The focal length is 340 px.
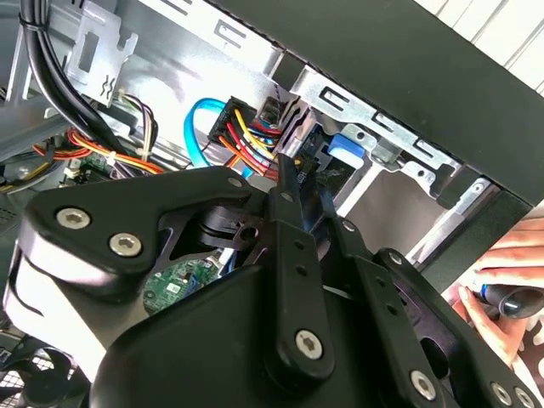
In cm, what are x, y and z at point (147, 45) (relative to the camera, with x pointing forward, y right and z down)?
(28.1, -10.4, -13.2)

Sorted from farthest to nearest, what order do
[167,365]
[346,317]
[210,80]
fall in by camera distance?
[210,80] → [346,317] → [167,365]

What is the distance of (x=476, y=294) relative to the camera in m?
0.376

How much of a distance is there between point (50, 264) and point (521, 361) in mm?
642

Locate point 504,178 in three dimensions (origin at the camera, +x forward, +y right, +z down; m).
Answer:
(0.143, 0.100, -0.010)

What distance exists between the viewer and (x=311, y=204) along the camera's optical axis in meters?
0.143

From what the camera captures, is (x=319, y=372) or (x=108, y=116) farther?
(x=108, y=116)

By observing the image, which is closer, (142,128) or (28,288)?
(28,288)

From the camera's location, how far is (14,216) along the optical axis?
303 mm

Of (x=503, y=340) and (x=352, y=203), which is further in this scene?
(x=503, y=340)

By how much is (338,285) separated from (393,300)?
0.019 meters

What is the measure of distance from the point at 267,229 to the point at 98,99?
206 millimetres

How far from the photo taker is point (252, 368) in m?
0.062

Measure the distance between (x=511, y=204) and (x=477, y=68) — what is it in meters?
0.065

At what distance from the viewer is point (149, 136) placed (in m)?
0.252

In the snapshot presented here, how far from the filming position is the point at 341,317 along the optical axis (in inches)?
3.32

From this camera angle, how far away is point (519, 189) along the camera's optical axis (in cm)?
14.5

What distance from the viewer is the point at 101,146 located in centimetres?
21.7

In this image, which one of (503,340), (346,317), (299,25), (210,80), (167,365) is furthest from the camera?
(503,340)

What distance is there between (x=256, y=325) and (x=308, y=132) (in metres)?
0.114

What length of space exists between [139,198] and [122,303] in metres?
0.027

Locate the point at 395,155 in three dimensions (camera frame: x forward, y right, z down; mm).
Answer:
(157, 59, -22)

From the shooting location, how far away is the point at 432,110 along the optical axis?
131mm
